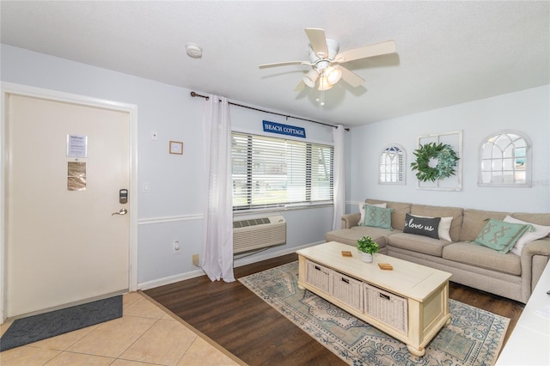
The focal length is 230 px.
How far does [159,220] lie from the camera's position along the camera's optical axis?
2838 millimetres

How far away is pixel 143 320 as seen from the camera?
2.17m

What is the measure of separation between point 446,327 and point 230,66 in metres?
3.23

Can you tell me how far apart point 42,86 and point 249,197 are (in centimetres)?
260

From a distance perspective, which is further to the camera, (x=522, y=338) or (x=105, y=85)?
(x=105, y=85)

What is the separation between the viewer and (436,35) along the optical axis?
186cm

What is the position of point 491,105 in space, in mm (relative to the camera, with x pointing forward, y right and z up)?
(3195, 3018, 1086)

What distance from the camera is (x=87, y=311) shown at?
7.50 feet

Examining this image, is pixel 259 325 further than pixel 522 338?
Yes

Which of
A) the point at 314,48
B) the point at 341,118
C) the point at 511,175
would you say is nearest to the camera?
the point at 314,48

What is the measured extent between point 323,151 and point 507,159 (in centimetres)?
267

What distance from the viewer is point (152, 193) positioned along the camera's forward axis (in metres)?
2.79

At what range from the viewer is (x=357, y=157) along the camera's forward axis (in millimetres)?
4953

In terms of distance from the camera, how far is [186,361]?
168 centimetres

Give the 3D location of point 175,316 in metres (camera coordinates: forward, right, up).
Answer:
(2.23, -0.97, -1.30)

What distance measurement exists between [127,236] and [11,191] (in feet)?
3.52

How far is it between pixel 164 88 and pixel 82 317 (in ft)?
8.56

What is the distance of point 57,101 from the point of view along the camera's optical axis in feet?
7.59

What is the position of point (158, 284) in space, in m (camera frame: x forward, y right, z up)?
(2.83, -1.44, -1.26)

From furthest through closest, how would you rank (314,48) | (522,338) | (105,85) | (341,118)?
(341,118) → (105,85) → (314,48) → (522,338)

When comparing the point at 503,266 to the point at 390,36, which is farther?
the point at 503,266

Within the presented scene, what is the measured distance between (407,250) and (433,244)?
36cm

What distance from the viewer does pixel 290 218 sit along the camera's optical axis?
4.08 meters
